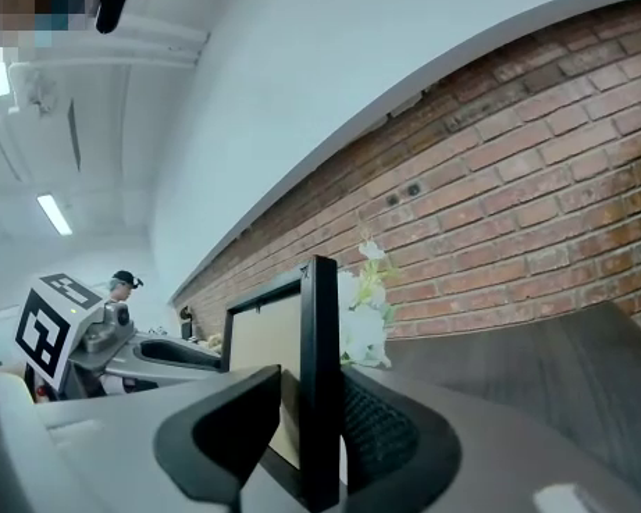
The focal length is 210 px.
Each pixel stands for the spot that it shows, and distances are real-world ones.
The spot at pixel 181,153 lies at a distance from the spot at pixel 160,284 of about 9 ft.
The segment joining the spot at pixel 307,295 and the spot at pixel 231,298 has a length of 5 ft.
The distance between the lens and the spot at pixel 160,284 is 11 ft.
Comparing the spot at pixel 307,295 and the spot at pixel 282,98, the more distant object is the spot at pixel 282,98.
The spot at pixel 138,321 and the spot at pixel 285,170 are 13 ft apart.
The camera is separated from the spot at pixel 231,298 by 5 ft.
As for the spot at pixel 181,153 and the spot at pixel 138,321, the farther away is the spot at pixel 138,321.
